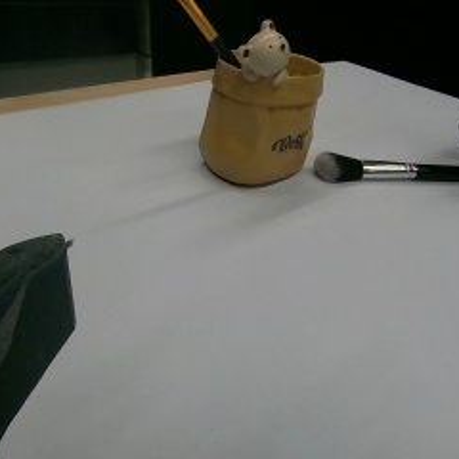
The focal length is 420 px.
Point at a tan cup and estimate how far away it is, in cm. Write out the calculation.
Pixel: (259, 115)
Opposite edges: (206, 105), (313, 129)
Apparent size = √((313 - 206)² + (129 - 105)²) = 110 px
True size ≈ 7.7 cm
Depth = focal length · true size / apparent size = 420 · 7.7 / 110 = 29.4 cm
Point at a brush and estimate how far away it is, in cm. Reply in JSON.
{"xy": [339, 167], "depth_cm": 31.1}
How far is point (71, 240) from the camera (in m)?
0.23
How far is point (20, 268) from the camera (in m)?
0.07
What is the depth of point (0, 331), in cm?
6.5
